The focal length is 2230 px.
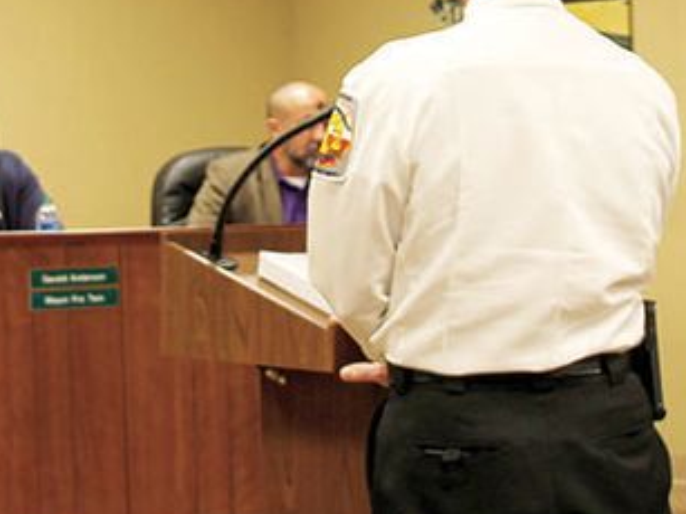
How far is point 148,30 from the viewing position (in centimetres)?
838

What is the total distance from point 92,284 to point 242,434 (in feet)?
1.90

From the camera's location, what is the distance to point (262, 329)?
9.67 ft

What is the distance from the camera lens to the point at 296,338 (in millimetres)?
2874

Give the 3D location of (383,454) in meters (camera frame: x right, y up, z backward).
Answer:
(0.05, -0.24, -2.72)

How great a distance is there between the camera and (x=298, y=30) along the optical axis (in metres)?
8.78

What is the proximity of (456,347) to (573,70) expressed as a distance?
36 centimetres

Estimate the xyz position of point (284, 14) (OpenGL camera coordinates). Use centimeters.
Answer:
(-23, 95, -878)

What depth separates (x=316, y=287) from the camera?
110 inches

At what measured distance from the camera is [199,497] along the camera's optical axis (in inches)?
226

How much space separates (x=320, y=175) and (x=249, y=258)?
2.45 feet

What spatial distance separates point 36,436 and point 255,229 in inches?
30.7

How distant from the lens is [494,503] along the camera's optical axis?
8.57 ft

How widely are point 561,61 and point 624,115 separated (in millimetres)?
102

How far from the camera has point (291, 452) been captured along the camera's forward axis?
3086 mm

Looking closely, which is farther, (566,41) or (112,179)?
(112,179)

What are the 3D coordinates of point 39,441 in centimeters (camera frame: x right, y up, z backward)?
(-74, -45, -546)

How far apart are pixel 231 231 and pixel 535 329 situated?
3215mm

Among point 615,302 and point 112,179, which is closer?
point 615,302

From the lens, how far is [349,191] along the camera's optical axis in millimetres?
2692
